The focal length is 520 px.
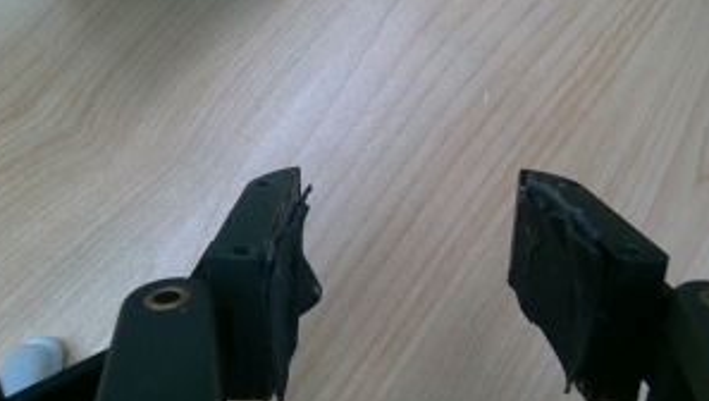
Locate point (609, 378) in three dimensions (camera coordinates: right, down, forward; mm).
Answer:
(39, 27, 78)

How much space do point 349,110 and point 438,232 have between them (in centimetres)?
5.0

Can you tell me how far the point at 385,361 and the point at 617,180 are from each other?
0.10 metres

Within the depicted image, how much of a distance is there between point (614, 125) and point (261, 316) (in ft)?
0.52

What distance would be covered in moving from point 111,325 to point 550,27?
180 mm

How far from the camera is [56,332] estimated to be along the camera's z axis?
146 mm

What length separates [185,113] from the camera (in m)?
0.17

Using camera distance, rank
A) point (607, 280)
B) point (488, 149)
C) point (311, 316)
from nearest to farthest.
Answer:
point (607, 280) < point (311, 316) < point (488, 149)

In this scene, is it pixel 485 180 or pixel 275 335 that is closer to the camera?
pixel 275 335

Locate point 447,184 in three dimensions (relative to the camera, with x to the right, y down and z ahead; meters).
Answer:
(0.031, -0.005, 0.172)

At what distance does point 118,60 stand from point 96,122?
0.074 ft

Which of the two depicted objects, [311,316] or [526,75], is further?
[526,75]

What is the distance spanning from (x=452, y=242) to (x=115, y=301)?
103 mm

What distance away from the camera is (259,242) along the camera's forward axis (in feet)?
0.26

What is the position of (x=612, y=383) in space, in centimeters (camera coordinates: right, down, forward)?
(3.9, 2.8, 7.8)

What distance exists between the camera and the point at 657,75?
0.19m

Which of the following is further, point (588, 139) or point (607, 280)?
point (588, 139)

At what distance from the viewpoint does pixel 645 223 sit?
0.18 meters

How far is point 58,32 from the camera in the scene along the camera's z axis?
0.557 feet

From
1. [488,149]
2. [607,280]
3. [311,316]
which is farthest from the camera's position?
[488,149]

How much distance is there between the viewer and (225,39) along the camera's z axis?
176 mm

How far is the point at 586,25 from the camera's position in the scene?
0.640 feet

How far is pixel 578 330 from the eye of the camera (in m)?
0.08
